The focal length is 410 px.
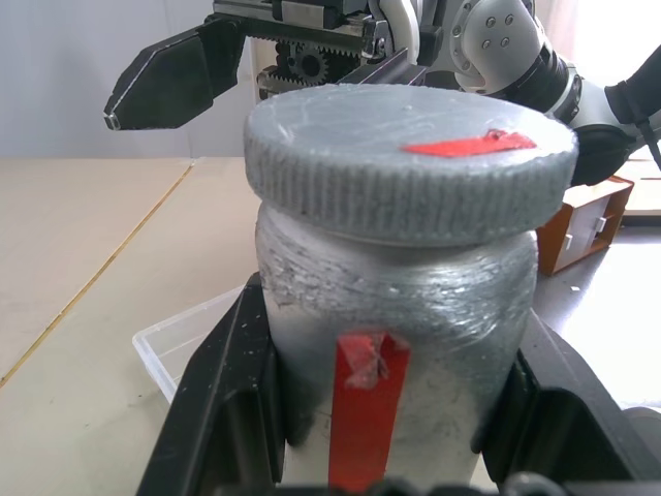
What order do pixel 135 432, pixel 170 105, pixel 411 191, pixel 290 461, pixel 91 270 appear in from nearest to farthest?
pixel 411 191 → pixel 290 461 → pixel 170 105 → pixel 135 432 → pixel 91 270

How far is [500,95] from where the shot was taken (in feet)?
0.874

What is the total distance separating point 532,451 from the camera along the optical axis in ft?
0.210

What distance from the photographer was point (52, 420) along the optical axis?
24.8 centimetres

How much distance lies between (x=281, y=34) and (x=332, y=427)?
0.134 metres

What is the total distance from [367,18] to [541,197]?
101 millimetres

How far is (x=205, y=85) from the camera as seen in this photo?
14.5 centimetres

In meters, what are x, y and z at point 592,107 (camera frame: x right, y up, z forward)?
(0.182, 0.099, 0.281)

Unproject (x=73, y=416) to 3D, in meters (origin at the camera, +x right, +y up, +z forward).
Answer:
(-0.161, -0.105, 0.250)

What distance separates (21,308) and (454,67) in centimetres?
39.1

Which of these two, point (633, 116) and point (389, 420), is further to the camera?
point (633, 116)

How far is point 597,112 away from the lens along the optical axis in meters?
0.281

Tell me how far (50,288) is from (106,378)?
0.487 feet

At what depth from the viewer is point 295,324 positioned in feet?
0.197

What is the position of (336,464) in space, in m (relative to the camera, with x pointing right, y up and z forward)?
(0.001, -0.036, 0.067)

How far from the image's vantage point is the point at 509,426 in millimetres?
65

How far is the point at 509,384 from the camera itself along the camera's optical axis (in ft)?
0.215

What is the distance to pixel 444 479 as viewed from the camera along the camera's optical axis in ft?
0.235

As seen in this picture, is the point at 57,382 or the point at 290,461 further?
the point at 57,382

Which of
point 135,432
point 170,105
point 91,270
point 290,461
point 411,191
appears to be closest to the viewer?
point 411,191

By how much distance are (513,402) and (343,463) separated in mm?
29

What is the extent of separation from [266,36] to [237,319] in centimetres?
12.0

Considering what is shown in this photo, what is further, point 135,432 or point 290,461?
point 135,432
